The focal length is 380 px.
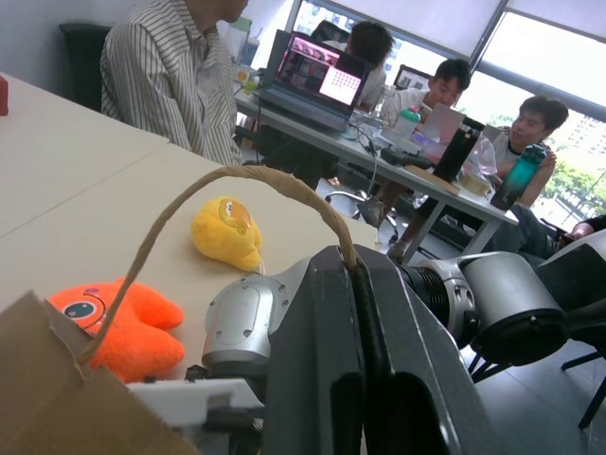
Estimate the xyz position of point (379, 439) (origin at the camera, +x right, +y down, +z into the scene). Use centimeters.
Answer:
(1.3, 3.4, 6.1)

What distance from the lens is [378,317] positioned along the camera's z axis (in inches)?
2.55

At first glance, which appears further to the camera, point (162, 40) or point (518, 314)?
point (162, 40)

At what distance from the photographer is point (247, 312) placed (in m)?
0.242

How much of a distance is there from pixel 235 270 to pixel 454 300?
0.860 feet

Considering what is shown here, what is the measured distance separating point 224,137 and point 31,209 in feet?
2.845

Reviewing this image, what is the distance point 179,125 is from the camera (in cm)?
102.1

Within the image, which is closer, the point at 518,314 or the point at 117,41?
the point at 518,314

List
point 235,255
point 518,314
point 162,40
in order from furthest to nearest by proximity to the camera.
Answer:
point 162,40
point 235,255
point 518,314

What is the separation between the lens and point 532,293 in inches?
10.40

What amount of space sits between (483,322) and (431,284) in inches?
1.78

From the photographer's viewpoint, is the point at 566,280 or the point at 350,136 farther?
the point at 350,136

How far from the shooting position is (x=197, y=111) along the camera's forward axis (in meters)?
1.086

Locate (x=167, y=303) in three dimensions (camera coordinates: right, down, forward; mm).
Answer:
(-112, 64, 322)

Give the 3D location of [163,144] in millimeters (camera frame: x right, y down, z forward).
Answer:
(-252, -161, 703)

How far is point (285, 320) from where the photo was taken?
74mm

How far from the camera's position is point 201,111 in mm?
1119

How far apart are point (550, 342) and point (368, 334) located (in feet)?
0.859

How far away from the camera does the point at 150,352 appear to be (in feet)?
0.904

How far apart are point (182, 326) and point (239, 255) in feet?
0.365

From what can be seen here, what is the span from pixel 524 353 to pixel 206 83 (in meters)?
1.115

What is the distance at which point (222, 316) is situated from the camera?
24.6 centimetres

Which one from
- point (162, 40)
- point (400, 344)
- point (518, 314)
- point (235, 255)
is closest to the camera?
point (400, 344)
